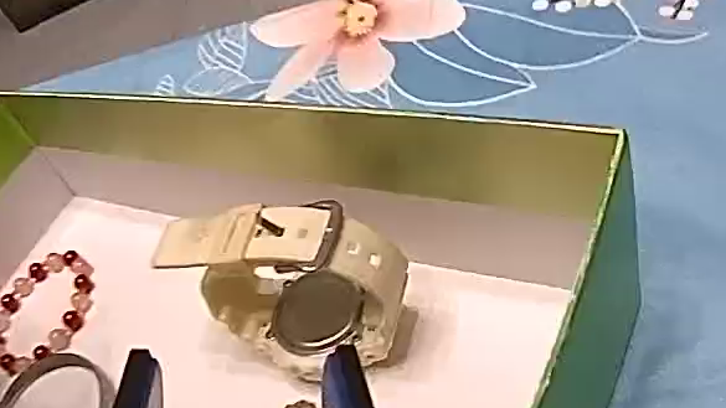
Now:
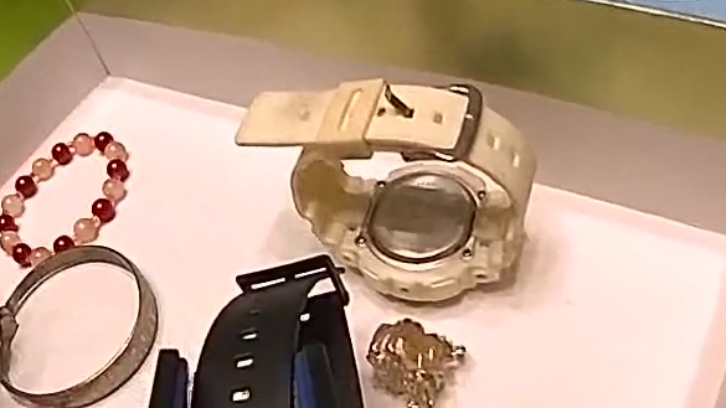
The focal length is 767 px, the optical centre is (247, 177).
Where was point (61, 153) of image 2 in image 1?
[37, 271]
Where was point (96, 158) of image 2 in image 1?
[65, 274]
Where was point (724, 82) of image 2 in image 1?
[551, 171]
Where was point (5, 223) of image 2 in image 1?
out of view
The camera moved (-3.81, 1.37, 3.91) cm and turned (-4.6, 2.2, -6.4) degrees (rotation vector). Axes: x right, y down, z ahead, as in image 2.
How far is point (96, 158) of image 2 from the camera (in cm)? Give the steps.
In image 1: (65, 274)
Lens distortion: small
Without the rotation = (65, 274) rotated by (4.6, -2.2, 6.4) degrees = (28, 190)
Shift in x = 28 − 96 = -68 px
Pixels from centre = 28 − 247 = -219 px
Depth = (focal length × move right − pixels from centre × move ahead) ÷ shift = (767 × (-3.81) − (-219) × 3.91) ÷ (-68) = (-2922.27 − (-856.29)) ÷ (-68) = -2065.98 ÷ (-68) = 30.4 cm
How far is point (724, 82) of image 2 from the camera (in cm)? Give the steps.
In image 1: (551, 171)
Lens distortion: too large to triangulate
Depth ≈ 15.2 cm
